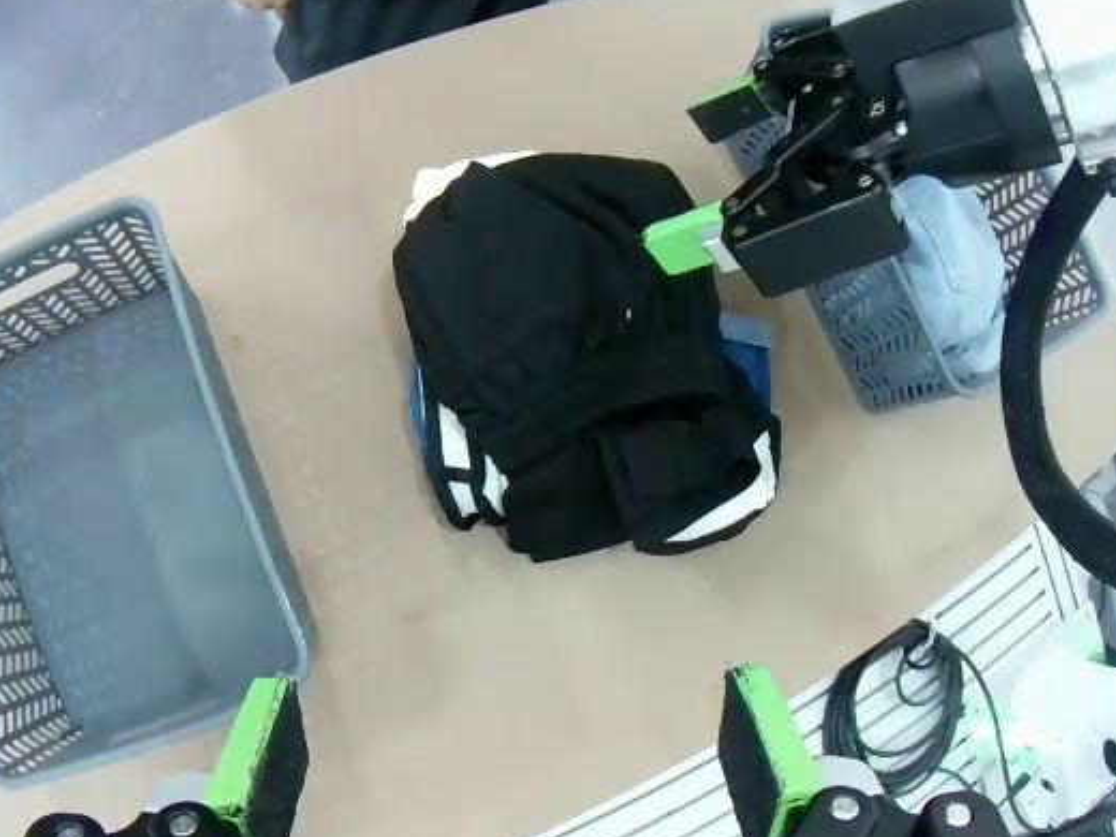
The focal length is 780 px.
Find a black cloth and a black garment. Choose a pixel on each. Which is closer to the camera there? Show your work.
Black cloth: pixel (578, 363), depth ~ 44.7 cm
Black garment: pixel (335, 28), depth ~ 76.3 cm
Comparison: 44.7 < 76.3
Answer: black cloth
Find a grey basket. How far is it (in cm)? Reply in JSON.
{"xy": [112, 586], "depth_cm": 49.6}
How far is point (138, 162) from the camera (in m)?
0.55
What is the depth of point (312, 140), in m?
0.56
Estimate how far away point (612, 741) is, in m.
0.52
